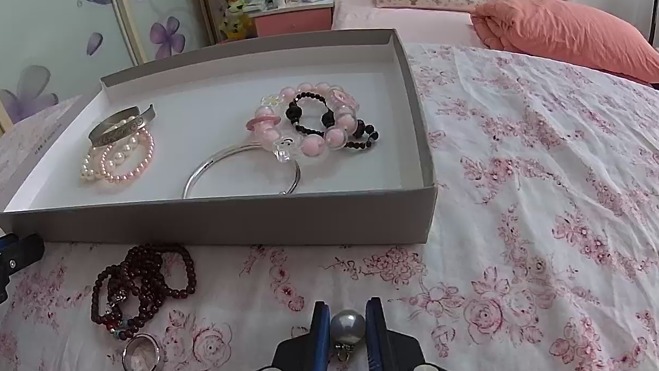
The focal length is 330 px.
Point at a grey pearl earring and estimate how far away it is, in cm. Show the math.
Pixel: (348, 326)
Edge pixels: (345, 361), (348, 309)
Size in the image = √((348 − 345)² + (361 − 309)²) = 52 px
True size ≈ 2.0 cm
Depth = focal length × true size ÷ size in the image = 330 × 2.0 ÷ 52 = 12.7 cm
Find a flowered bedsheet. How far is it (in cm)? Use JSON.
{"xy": [563, 201], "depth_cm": 16.0}
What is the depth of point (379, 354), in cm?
8.5
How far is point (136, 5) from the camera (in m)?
1.075
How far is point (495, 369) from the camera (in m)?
0.110
